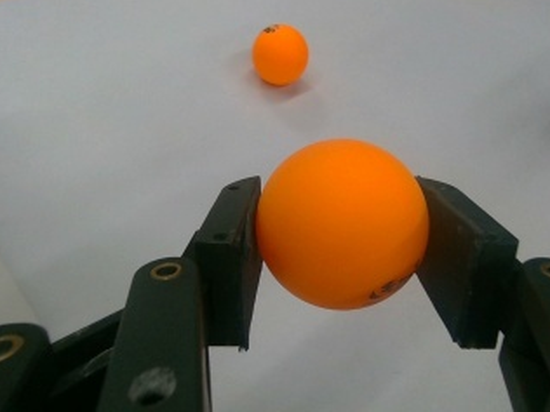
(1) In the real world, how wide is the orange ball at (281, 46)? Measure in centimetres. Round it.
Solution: 4 centimetres
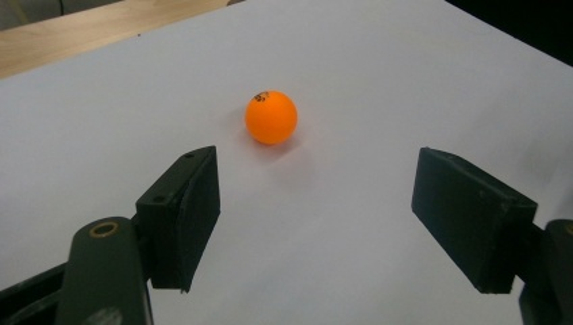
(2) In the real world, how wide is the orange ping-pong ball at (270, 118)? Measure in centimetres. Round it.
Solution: 4 centimetres
